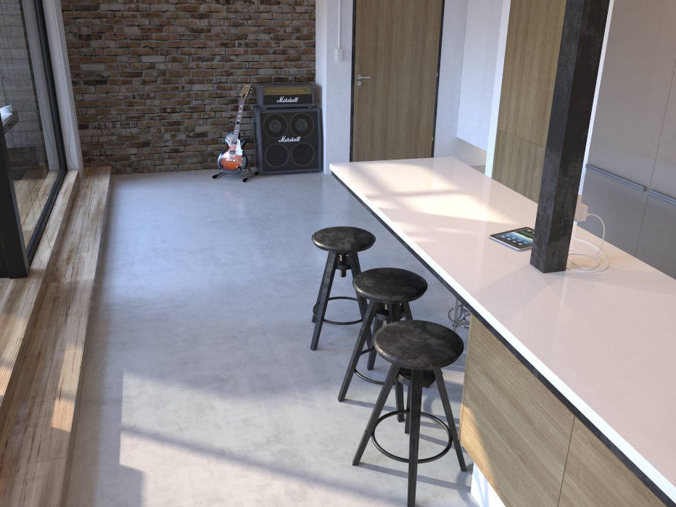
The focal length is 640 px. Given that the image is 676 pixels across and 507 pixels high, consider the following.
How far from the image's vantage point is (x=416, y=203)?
3220 mm

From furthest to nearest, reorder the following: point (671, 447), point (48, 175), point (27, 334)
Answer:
point (48, 175) → point (27, 334) → point (671, 447)

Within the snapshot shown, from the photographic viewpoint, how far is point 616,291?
7.54 feet

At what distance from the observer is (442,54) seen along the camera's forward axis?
696 centimetres

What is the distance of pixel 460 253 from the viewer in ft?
8.57

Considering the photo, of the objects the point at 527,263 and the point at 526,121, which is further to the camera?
the point at 526,121

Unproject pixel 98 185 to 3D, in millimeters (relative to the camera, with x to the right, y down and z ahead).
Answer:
(-2303, -655, 6232)

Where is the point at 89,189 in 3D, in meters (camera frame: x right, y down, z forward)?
(-2.33, -0.60, 6.10)

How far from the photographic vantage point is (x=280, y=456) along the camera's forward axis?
2.81 metres

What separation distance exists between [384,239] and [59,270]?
244 cm

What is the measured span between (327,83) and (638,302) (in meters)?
5.06

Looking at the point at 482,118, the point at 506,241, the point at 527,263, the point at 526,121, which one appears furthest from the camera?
the point at 482,118

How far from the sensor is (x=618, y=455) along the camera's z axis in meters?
1.57

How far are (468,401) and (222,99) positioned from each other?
538 cm

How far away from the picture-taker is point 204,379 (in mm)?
3357

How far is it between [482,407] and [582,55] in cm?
125

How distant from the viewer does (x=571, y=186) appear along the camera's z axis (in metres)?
2.32

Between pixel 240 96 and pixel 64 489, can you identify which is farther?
pixel 240 96

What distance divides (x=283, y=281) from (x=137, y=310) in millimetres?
995

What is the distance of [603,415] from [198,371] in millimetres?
2309

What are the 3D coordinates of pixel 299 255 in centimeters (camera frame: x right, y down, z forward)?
(-30, 2, 493)

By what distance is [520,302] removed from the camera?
2203 millimetres

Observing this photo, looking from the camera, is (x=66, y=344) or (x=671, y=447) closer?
(x=671, y=447)
